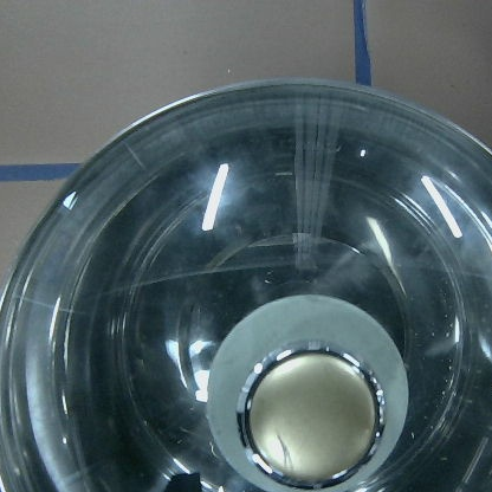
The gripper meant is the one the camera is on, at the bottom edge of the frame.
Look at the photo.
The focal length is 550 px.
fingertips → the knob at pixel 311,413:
26mm
